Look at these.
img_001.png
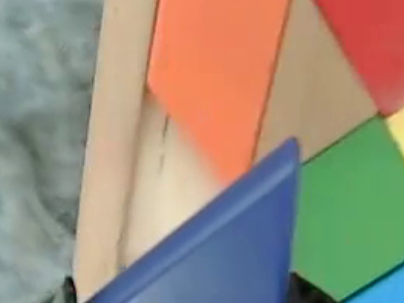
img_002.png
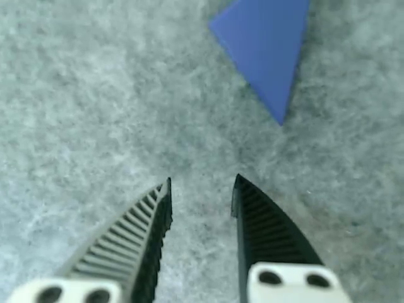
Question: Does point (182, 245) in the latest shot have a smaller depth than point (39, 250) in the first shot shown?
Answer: yes

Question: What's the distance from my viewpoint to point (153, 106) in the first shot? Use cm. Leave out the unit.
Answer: 15.3

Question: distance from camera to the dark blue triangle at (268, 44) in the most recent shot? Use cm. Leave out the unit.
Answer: 10.3

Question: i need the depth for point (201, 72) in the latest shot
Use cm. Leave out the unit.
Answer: 11.6

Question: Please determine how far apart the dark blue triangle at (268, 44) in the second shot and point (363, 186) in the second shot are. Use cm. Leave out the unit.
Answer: 7.9

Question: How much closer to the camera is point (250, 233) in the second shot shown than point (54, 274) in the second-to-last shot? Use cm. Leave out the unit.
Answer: 7.2

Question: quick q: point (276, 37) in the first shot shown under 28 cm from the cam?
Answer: yes

